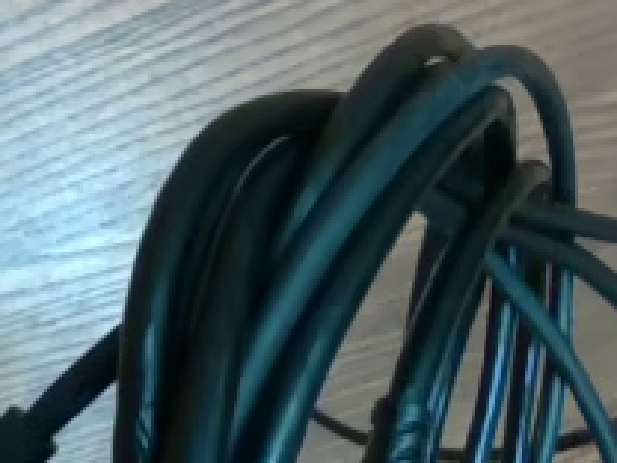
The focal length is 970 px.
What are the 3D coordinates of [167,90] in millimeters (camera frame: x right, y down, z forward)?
(-69, -67, 469)

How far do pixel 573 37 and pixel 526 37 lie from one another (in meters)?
0.029

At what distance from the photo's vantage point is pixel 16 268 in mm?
432

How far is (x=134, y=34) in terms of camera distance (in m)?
0.467

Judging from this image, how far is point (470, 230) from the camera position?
0.448 feet

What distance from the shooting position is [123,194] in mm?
454

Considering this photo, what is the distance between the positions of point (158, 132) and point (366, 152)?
1.219 ft

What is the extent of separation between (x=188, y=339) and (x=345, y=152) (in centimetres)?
2.7

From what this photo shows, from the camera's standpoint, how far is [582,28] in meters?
0.553

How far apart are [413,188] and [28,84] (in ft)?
1.229

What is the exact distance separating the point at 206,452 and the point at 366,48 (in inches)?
17.28

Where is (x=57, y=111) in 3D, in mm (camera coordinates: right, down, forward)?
(-118, -56, 449)

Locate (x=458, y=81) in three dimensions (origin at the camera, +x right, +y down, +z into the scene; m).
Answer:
(0.017, -0.017, 0.114)

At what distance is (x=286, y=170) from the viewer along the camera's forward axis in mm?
102

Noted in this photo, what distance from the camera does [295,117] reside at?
0.108 meters

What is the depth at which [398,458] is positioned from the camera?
134 mm

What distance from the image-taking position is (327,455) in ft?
1.543
